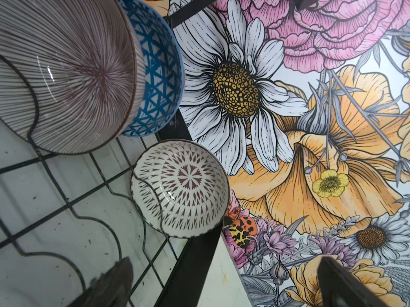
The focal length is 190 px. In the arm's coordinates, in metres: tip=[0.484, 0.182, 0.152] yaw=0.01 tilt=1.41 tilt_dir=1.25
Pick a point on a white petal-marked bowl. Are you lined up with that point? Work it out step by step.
White petal-marked bowl: at (180, 185)
Where the gripper would land, going straight down: (60, 292)
Gap right in the image ≈ 0.073 m
Gap up in the image ≈ 0.124 m
Image right, in the arm's axes = (cos(yaw), sin(yaw)) = (cos(0.01), sin(0.01)) = (1.000, 0.010)
Image up, in the arm's axes = (-sin(yaw), cos(yaw)) = (-0.010, 1.000)
Move = gap right × image right + gap up × image up = 0.073 × (1.000, 0.010) + 0.124 × (-0.010, 1.000) = (0.072, 0.125) m
Goal = tip + move = (0.484, 0.182) + (0.072, 0.125) = (0.556, 0.307) m
Length of the move = √(0.072² + 0.125²) = 0.144 m
Lined up (within 0.02 m)? 0.144 ≥ 0.02, so no
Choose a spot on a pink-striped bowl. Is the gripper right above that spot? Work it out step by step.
Pink-striped bowl: at (54, 69)
Where the gripper would land, going straight down: (60, 292)
Gap right in the image ≈ -0.093 m
Gap up in the image ≈ 0.132 m
Image right, in the arm's axes = (cos(yaw), sin(yaw)) = (cos(0.01), sin(0.01)) = (1.000, 0.010)
Image up, in the arm's axes = (-sin(yaw), cos(yaw)) = (-0.010, 1.000)
Move = gap right × image right + gap up × image up = -0.093 × (1.000, 0.010) + 0.132 × (-0.010, 1.000) = (-0.094, 0.131) m
Goal = tip + move = (0.484, 0.182) + (-0.094, 0.131) = (0.390, 0.313) m
Length of the move = √((-0.094)² + 0.131²) = 0.161 m
Lined up (within 0.02 m)? 0.161 ≥ 0.02, so no
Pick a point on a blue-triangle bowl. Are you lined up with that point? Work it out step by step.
Blue-triangle bowl: at (160, 69)
Where the gripper would land, going straight down: (60, 292)
Gap right in the image ≈ -0.039 m (measured in the arm's xy plane; from this camera angle, the point appears right of the landing spot)
Gap up in the image ≈ 0.195 m
Image right, in the arm's axes = (cos(yaw), sin(yaw)) = (cos(0.01), sin(0.01)) = (1.000, 0.010)
Image up, in the arm's axes = (-sin(yaw), cos(yaw)) = (-0.010, 1.000)
Move = gap right × image right + gap up × image up = -0.039 × (1.000, 0.010) + 0.195 × (-0.010, 1.000) = (-0.041, 0.195) m
Goal = tip + move = (0.484, 0.182) + (-0.041, 0.195) = (0.443, 0.377) m
Length of the move = √((-0.041)² + 0.195²) = 0.199 m
Lined up (within 0.02 m)? 0.199 ≥ 0.02, so no
